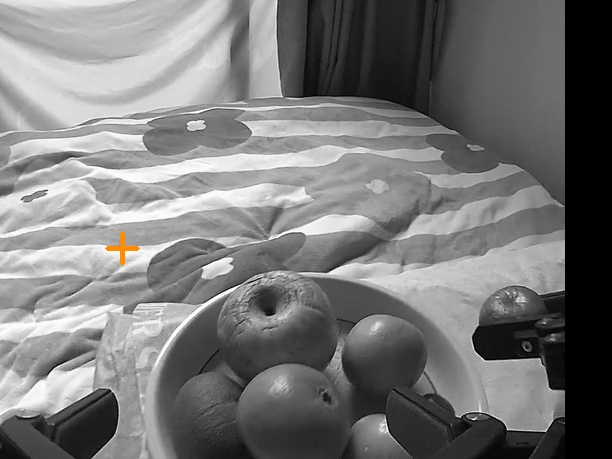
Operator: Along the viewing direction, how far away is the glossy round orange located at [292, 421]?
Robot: 16.8 cm, roughly.
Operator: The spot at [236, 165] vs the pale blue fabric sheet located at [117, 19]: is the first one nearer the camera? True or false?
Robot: True
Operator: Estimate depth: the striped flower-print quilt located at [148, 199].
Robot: About 78.8 cm.
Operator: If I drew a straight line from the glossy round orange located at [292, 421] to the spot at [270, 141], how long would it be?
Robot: Straight line: 86.5 cm.
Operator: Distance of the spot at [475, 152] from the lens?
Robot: 103.5 cm or so.
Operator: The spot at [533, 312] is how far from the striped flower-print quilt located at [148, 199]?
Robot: The distance is about 72.9 cm.
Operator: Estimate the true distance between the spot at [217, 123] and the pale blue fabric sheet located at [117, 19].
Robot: Around 60.4 cm, point to point.
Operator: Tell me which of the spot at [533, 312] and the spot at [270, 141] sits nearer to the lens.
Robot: It's the spot at [533, 312].
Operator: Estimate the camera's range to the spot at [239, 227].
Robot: 72.7 cm.
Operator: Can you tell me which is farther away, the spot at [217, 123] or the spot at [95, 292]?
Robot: The spot at [217, 123] lies farther out.
